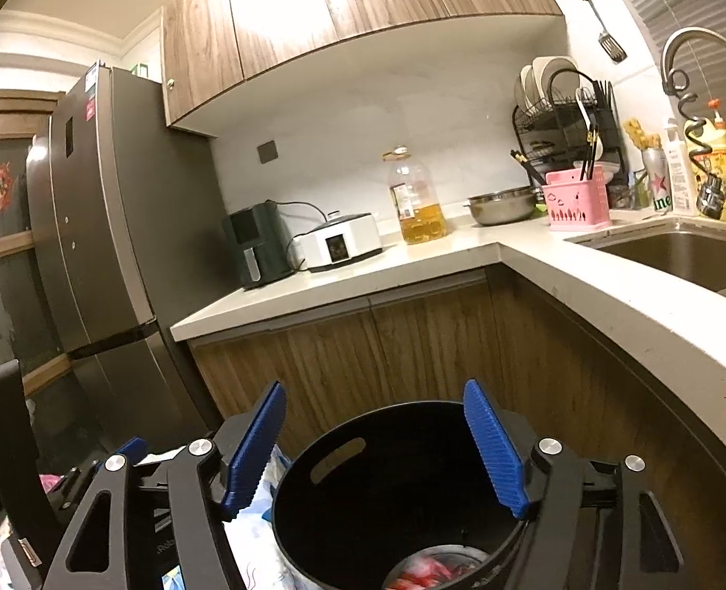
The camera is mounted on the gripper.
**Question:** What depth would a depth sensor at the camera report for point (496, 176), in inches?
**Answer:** 45.2 inches.

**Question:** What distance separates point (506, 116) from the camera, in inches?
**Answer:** 42.0 inches.

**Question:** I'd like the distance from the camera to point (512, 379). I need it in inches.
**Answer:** 30.2 inches.

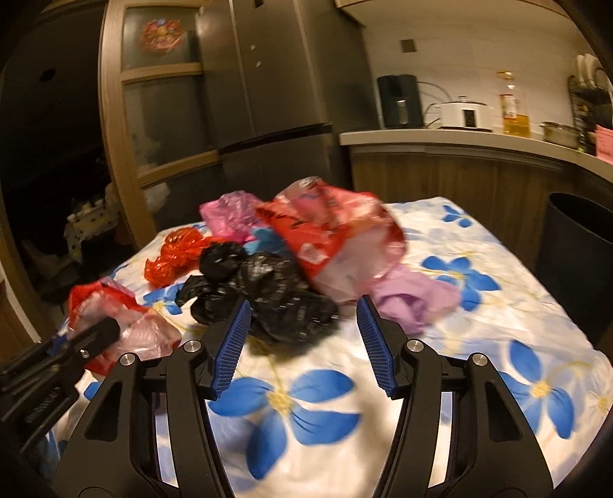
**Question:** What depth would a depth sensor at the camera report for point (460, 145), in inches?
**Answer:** 24.7 inches.

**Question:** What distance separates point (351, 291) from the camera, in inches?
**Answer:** 7.5 inches.

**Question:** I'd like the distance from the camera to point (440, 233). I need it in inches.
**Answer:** 13.1 inches.

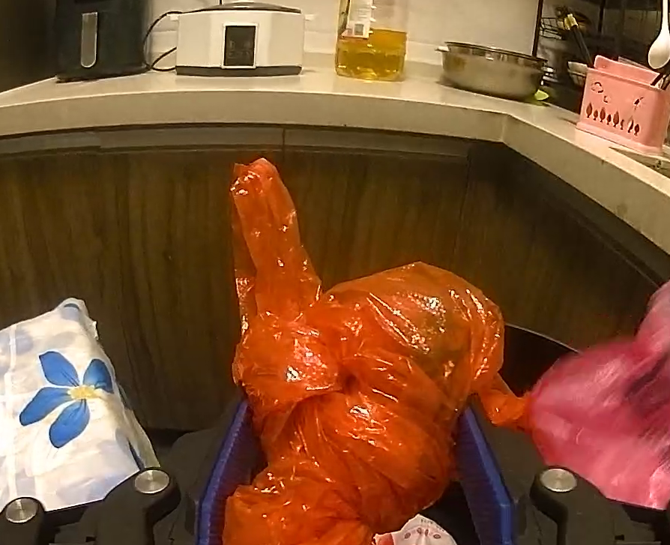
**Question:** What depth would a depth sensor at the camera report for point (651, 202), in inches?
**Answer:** 13.8 inches.

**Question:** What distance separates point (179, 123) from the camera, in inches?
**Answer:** 24.6 inches.

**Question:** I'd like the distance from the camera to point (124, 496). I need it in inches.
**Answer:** 2.6 inches.

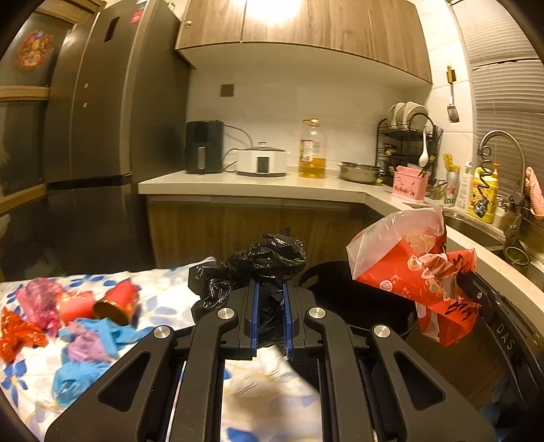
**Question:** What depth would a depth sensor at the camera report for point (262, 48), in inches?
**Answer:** 32.9 inches.

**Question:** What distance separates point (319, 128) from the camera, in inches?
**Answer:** 41.9 inches.

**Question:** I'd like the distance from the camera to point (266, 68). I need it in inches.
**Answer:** 43.8 inches.

